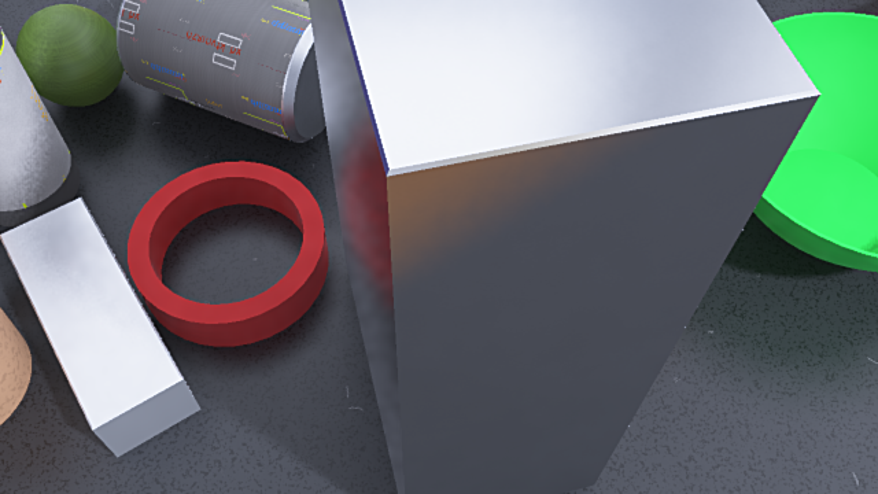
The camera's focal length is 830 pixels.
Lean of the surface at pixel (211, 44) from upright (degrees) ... 48
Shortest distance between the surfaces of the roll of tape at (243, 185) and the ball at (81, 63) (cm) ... 8.2
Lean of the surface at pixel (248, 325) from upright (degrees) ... 1
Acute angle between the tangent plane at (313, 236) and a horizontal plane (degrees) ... 0
